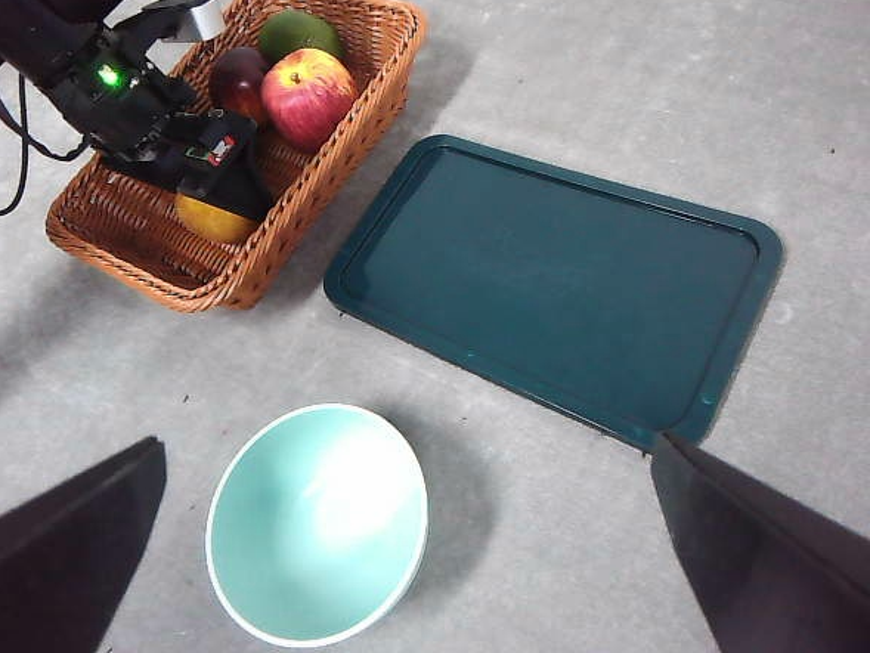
The approach-axis offset between the TCP and the flat dark green tray located at [562, 284] is 30.1 cm.
The camera sees the red apple located at [309, 93] at a depth of 48.1 cm.
Aiming the end effector at the red apple located at [309, 93] requires, in the camera image, a move up.
The left-right offset of the flat dark green tray located at [562, 284] with respect to the end effector is 9.9 cm to the right.
The lateral move that lines the hand up with the red apple located at [309, 93] is 7.2 cm to the left.
